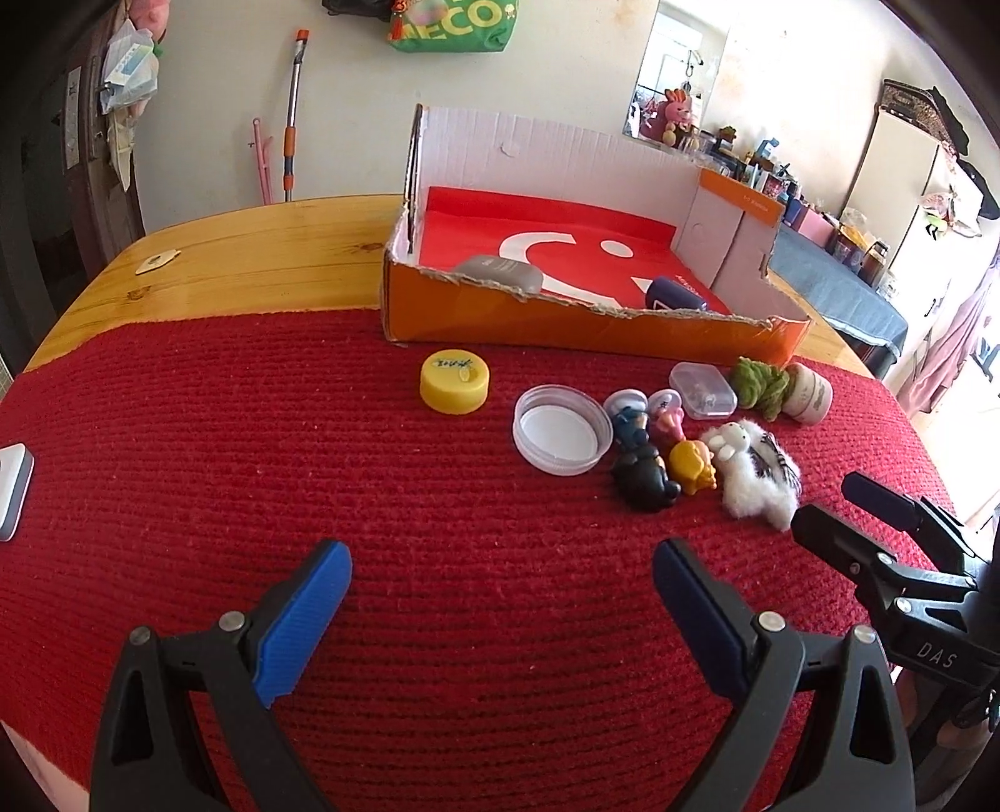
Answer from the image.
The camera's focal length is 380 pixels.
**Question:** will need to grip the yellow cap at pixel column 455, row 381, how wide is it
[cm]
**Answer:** 2.9 cm

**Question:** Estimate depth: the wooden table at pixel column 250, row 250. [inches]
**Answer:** 9.9 in

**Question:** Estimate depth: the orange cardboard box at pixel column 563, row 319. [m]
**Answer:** 0.170 m

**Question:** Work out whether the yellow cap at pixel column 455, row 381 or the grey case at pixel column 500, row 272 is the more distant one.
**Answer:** The grey case

